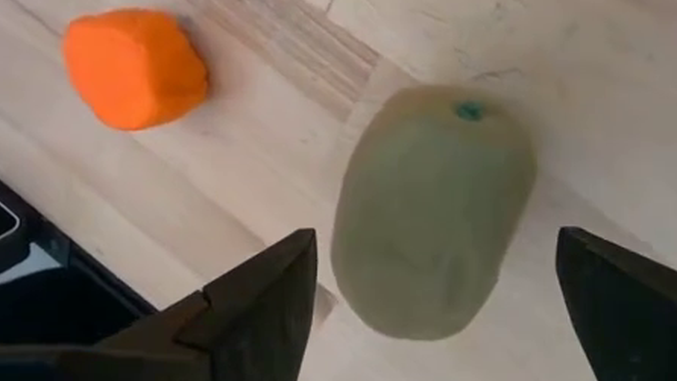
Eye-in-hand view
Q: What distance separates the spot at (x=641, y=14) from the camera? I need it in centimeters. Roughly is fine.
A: 10
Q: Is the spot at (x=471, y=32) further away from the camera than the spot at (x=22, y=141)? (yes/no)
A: no
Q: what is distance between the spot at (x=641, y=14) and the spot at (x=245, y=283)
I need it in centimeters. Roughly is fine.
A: 10
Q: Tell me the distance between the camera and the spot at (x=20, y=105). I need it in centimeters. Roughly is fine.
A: 24
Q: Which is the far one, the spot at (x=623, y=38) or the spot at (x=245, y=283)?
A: spot at (x=623, y=38)
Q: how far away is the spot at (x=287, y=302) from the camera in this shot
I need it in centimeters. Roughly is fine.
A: 9
